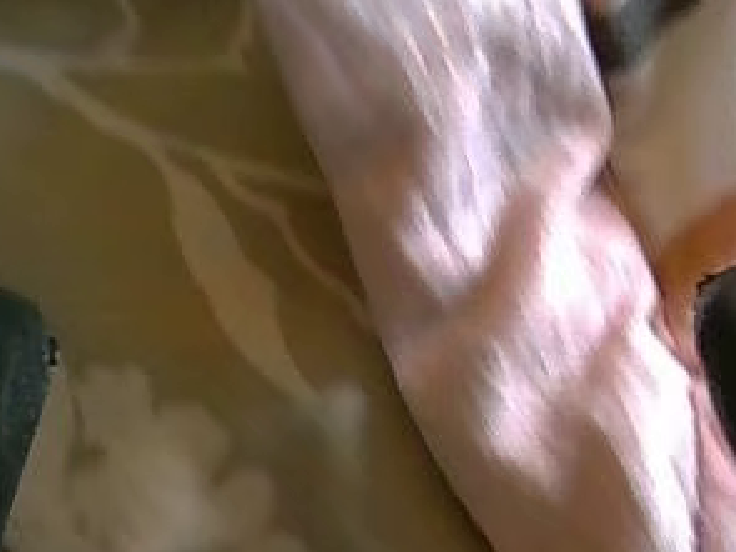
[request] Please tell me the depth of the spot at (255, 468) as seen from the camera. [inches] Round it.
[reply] approximately 6 inches
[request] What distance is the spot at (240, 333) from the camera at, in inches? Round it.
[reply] approximately 6 inches
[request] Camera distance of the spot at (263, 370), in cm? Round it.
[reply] approximately 14 centimetres
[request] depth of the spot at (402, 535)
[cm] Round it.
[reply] approximately 13 centimetres
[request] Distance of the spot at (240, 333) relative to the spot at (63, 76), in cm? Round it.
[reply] approximately 5 centimetres
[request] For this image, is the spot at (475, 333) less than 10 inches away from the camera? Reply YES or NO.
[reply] YES
